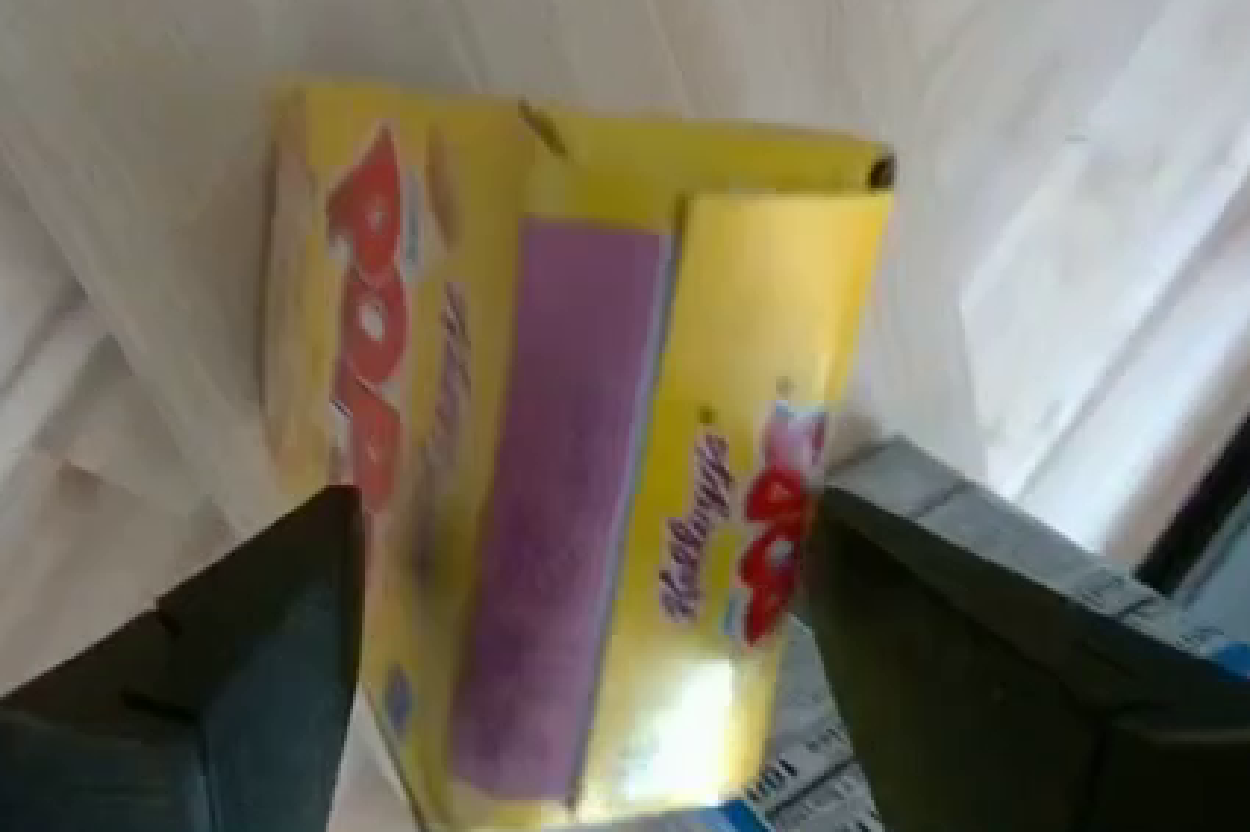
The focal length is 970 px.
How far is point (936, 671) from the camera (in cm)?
7.8
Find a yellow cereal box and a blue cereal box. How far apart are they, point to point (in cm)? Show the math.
Yellow cereal box: pixel (566, 436), depth ≈ 8.3 cm
Blue cereal box: pixel (825, 798), depth ≈ 17.3 cm
Difference in the image plane ≈ 8.9 cm
Depth difference = 17.3 - 8.3 = 9.0 cm
Straight-line distance = √(difference in the image plane² + depth difference²) = √(8.9² + 9.0²) = 12.7 cm
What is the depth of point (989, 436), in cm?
35.5
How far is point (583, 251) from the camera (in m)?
0.08
